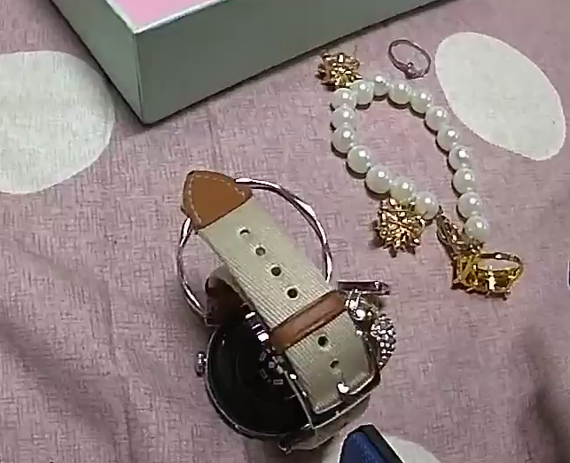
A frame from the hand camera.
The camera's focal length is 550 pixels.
the surface at (558, 404) depth beyond the watch at (278, 341): 6.5 centimetres.
the surface at (404, 236) depth beyond the surface at (51, 427): 4.9 centimetres.
the surface at (566, 138) depth beyond the surface at (435, 274): 4.0 centimetres.
the surface at (565, 200) depth estimate: 21.1 centimetres.
lens-to-surface at (408, 88) distance: 21.2 centimetres.
